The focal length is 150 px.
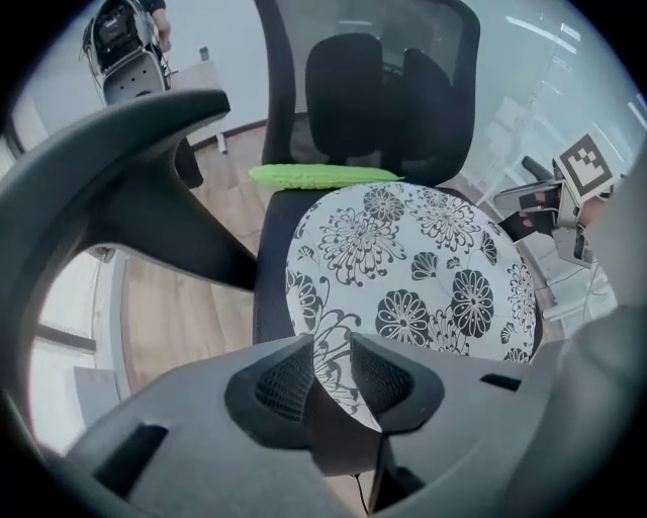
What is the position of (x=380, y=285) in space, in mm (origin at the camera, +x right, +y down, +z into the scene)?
(61, 30, 170)

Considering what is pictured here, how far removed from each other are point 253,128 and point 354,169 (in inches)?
81.73

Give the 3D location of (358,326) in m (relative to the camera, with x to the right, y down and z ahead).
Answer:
(0.030, 0.066, 0.142)

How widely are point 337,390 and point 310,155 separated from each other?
33.7 centimetres

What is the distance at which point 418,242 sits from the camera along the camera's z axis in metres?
0.21

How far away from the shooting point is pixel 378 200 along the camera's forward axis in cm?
25.5

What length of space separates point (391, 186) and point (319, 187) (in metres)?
0.15

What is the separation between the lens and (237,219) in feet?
2.58

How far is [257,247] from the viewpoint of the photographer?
706 mm

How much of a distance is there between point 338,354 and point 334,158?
1.034ft

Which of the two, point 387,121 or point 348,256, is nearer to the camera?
point 348,256

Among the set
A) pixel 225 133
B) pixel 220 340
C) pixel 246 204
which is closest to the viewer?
pixel 220 340

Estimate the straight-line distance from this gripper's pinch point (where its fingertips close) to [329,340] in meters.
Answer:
0.03

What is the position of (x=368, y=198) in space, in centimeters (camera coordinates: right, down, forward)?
(7.1, -10.6, 25.3)

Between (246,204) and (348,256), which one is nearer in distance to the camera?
(348,256)

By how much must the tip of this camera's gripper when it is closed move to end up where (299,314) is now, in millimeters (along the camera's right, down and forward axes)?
(-34, -3, 25)

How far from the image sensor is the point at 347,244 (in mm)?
191

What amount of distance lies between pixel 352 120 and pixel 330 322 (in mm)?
314

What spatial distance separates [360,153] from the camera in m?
0.27

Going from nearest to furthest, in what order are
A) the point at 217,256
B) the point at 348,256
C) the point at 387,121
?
the point at 217,256
the point at 348,256
the point at 387,121

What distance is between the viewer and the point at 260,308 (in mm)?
149

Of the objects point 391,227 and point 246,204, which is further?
point 246,204

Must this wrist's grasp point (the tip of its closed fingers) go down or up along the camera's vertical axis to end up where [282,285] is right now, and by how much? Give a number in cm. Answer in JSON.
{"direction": "up", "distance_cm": 2.4}

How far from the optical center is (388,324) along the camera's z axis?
0.15 meters

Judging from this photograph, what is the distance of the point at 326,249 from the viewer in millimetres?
181

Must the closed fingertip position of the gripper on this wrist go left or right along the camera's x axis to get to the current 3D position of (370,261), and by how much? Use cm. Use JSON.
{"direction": "right", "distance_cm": 4.5}

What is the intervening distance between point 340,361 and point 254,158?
1512mm
